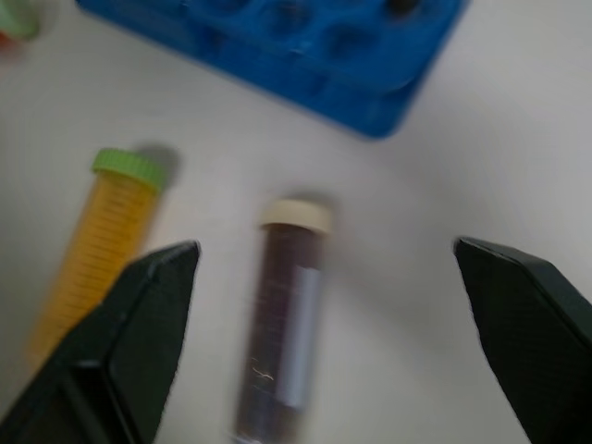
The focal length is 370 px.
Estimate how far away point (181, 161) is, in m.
0.21
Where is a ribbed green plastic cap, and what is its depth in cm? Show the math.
Pixel: (128, 164)
Edge pixels: (128, 176), (135, 153)
Size in pixels = √((135 - 128)² + (176 - 153)²) = 24 px
Physical size ≈ 1.2 cm
Distance from the camera = focal length × physical size / size in pixels = 370 × 1.2 / 24 = 18.5 cm
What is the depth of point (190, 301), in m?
0.09
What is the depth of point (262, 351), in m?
0.17
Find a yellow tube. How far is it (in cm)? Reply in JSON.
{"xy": [116, 217], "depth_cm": 18.7}
